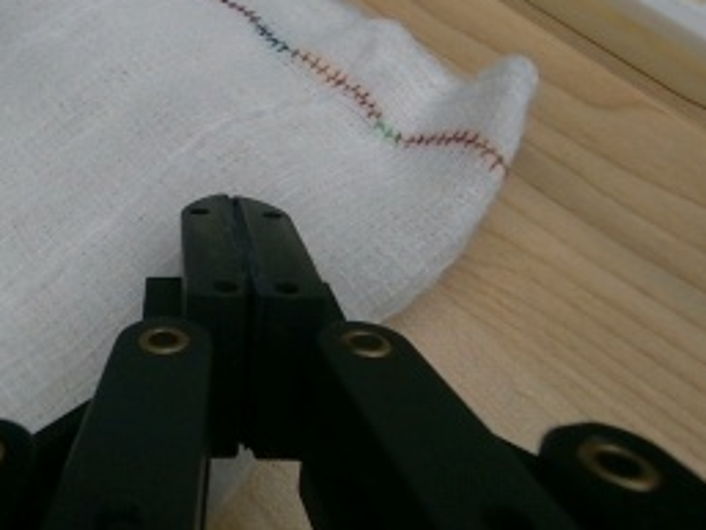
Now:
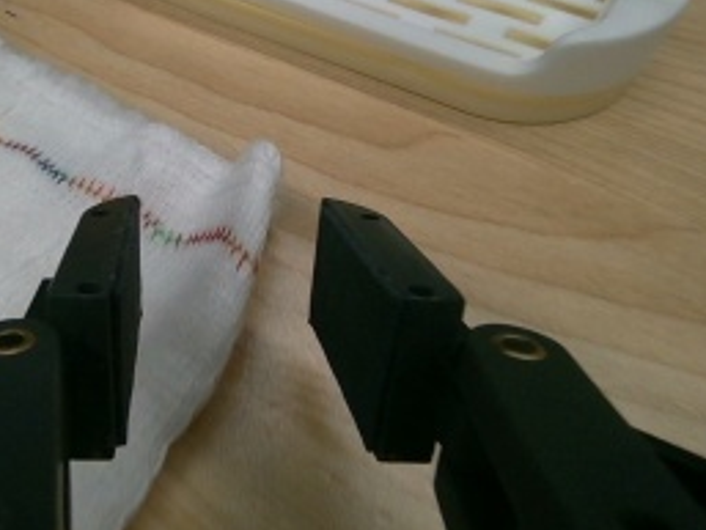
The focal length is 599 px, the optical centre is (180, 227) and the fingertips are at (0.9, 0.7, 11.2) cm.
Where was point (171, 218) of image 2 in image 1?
[394, 115]
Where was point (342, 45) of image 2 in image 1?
out of view
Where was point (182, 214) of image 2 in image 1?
[405, 114]
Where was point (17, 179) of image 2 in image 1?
[236, 36]
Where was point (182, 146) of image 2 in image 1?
[413, 49]
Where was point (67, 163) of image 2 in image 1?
[287, 34]
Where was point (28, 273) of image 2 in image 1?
[258, 123]
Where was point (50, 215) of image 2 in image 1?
[273, 77]
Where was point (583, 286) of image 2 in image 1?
out of view
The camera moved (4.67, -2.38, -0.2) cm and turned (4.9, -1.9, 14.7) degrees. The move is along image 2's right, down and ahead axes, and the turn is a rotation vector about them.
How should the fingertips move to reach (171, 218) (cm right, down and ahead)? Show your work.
Match in image 1: (394, 115)
Lens distortion: small
Without the rotation = (394, 115) rotated by (-4.9, 1.9, -14.7) degrees = (384, 113)
Shift in x = 384 − 171 = 213 px
Pixels from centre = 384 − 180 = 204 px
Depth = (focal length × move right − pixels from centre × move ahead) / shift = (599 × 4.67 − 204 × (-0.2)) / 213 = (2797.33 − (-40.8)) / 213 = 2838.13 / 213 = 13.3 cm
Right of the camera = (x − centre x) × depth / focal length = (171 − 180) × 13.3 / 599 = -0.2 cm
Down from the camera = (y − centre y) × depth / focal length = (218 − 227) × 13.3 / 599 = -0.2 cm
From the fingertips = (right, down, depth) − fingertips = (-0.2, -0.2, 13.3) − (0.9, 0.7, 11.2) = (-1.1, -0.9, 2.1) cm
If I closed now, would that point be between the fingertips? no
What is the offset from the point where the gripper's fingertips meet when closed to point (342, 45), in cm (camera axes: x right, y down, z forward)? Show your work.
Match in image 1: out of view, so can't triangulate
Depth ≈ 16.2 cm
Right of the camera = (x − centre x) × depth / focal length = (342 − 180) × 16.2 / 599 = 4.4 cm
Down from the camera = (y − centre y) × depth / focal length = (45 − 227) × 16.2 / 599 = -4.9 cm
From the fingertips = (right, down, depth) − fingertips = (4.4, -4.9, 16.2) − (0.9, 0.7, 11.2) = (3.5, -5.6, 5.0) cm
If I closed now, would that point be between the fingertips? no
